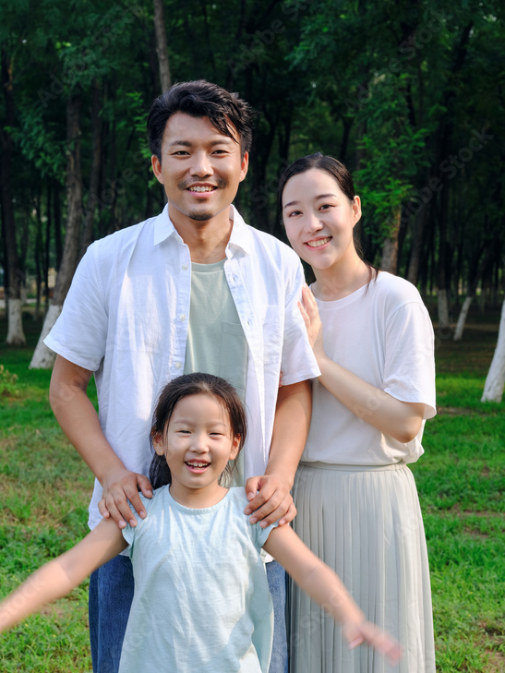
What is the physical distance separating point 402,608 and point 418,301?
903mm

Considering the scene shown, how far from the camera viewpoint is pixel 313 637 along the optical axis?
7.54 ft

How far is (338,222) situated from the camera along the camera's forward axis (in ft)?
7.68

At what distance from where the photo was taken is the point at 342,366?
2.40 m

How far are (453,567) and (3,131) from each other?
1834cm

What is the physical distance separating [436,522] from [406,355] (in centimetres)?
433

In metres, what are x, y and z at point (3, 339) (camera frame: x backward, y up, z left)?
(-24.05, -0.08, 7.68)

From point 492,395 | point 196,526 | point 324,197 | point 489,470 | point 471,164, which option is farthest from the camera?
point 471,164

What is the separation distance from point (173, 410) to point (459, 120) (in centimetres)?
1985

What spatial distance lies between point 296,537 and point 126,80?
1661 centimetres

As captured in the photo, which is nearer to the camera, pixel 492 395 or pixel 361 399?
pixel 361 399

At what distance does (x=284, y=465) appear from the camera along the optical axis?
2.08 m

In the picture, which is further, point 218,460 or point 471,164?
point 471,164

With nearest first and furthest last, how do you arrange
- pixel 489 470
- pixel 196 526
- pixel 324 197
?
pixel 196 526 < pixel 324 197 < pixel 489 470

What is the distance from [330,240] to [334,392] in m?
0.46

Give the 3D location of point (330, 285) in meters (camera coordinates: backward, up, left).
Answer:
(-2.48, 0.16, -0.24)

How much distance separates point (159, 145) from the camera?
83.6 inches

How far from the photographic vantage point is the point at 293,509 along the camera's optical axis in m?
2.06

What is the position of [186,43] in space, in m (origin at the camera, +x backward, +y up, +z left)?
(-17.33, 6.35, 1.45)

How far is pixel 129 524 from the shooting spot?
77.2 inches

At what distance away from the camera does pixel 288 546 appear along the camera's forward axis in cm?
199

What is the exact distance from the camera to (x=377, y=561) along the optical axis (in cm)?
231
